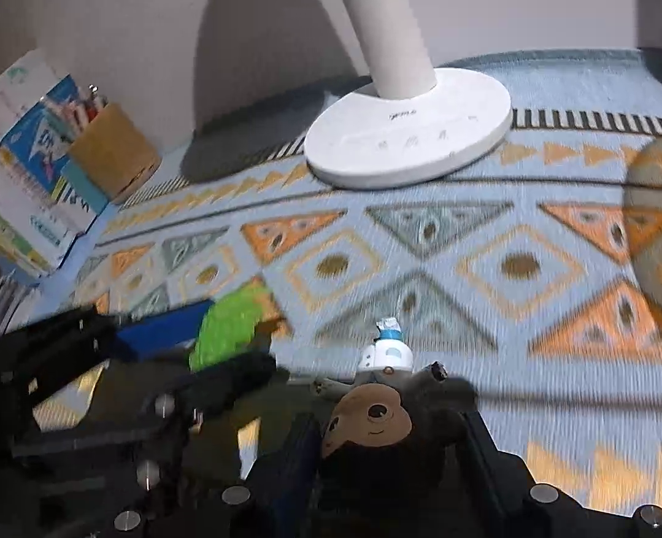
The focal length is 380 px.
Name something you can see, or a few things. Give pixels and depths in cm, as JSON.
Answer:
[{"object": "figurine", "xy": [371, 421], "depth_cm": 10.1}, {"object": "green toy", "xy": [230, 323], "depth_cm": 15.0}, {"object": "cardboard pen holder", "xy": [113, 151], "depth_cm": 42.3}]

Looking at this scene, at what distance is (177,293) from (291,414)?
145 mm

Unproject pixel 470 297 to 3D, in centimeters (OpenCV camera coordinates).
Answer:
(6.2, 1.2, 16.0)

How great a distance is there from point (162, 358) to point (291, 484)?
0.18 metres

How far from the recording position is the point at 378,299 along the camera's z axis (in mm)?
181

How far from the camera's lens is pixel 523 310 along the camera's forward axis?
0.14m

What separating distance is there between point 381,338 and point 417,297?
42 millimetres

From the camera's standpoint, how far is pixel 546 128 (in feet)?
0.70

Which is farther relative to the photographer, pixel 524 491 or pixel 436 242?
pixel 436 242

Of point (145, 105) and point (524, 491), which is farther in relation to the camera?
point (145, 105)

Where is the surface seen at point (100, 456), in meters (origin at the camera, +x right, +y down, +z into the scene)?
(-0.072, 0.052, 0.088)

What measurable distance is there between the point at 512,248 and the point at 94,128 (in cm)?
48.3

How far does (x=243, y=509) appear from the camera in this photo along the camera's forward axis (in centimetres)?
6.7

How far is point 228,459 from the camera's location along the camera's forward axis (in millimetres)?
159

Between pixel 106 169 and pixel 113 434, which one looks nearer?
pixel 113 434

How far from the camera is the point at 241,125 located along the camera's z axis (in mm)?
414

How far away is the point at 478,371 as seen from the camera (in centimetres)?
13.7

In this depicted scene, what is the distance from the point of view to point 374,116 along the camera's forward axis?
269 mm
